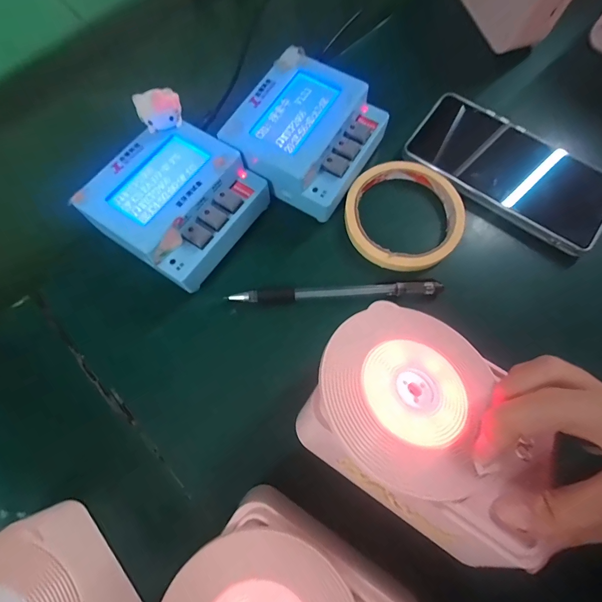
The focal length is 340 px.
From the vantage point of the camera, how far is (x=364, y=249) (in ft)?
0.876

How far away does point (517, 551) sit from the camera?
152 mm

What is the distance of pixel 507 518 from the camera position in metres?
0.155

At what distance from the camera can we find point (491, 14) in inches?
12.72

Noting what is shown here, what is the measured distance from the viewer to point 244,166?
0.263m

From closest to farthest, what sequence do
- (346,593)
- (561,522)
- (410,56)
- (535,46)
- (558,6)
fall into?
(561,522)
(346,593)
(558,6)
(535,46)
(410,56)

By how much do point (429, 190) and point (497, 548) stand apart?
0.245 m

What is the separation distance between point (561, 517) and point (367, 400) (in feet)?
0.305

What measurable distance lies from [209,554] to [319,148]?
25.9 cm

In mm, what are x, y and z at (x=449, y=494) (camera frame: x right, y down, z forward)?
(68, 88, 156)

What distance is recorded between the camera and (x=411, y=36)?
391 mm

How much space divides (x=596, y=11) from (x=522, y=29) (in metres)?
0.083

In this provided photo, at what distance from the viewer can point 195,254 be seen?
0.790ft

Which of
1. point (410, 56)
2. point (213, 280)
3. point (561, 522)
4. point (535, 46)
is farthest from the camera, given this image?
point (410, 56)

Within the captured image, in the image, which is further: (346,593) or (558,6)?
(558,6)

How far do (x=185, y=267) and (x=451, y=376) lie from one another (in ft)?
0.602

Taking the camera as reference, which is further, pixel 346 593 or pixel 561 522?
pixel 346 593

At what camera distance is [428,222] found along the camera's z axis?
0.931 ft

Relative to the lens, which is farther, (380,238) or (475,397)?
(380,238)

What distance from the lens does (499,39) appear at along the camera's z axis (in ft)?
1.058

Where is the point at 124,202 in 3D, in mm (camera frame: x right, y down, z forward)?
(-124, -69, 240)

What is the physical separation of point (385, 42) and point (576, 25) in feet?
0.627

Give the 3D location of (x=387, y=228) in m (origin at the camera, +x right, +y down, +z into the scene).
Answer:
(0.075, -0.063, 0.296)
